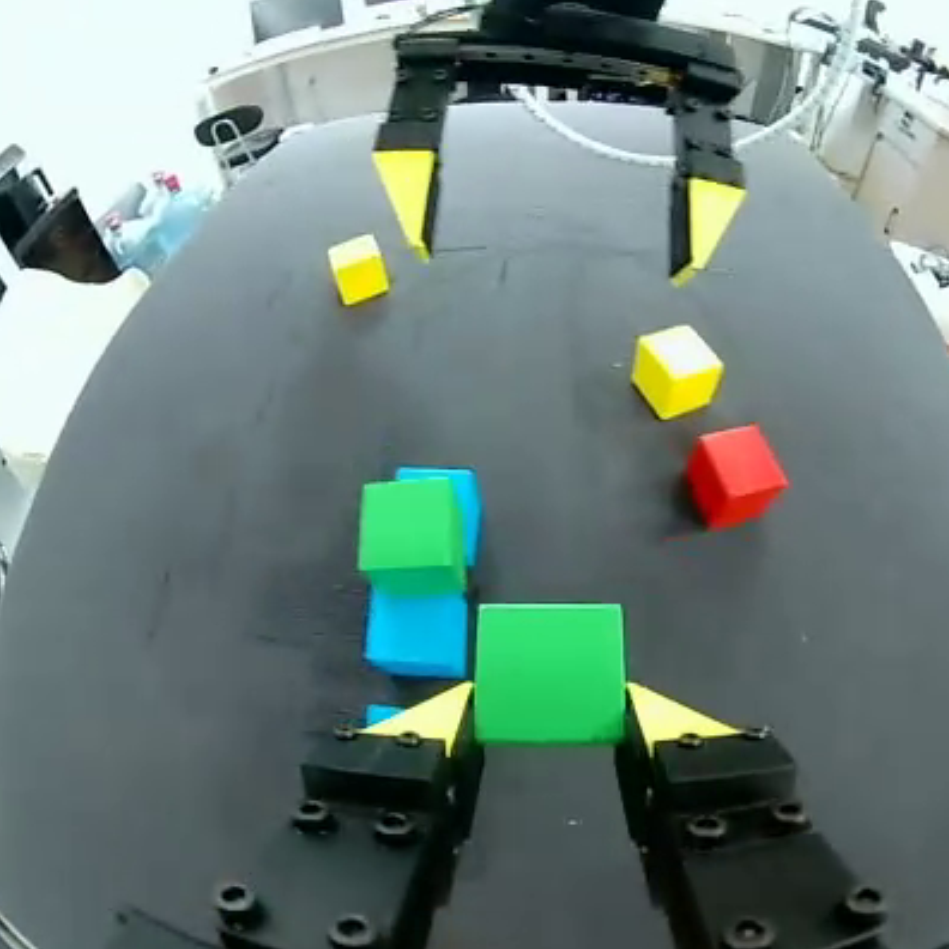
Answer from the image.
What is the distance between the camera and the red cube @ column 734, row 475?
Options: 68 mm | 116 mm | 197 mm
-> 197 mm
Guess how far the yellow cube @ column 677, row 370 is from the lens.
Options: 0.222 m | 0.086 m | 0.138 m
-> 0.222 m
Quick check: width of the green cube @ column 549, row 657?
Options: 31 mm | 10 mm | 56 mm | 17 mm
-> 31 mm
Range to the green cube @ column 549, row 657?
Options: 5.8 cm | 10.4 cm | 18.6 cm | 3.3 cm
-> 10.4 cm
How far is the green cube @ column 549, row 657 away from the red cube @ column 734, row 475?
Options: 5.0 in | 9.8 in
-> 5.0 in
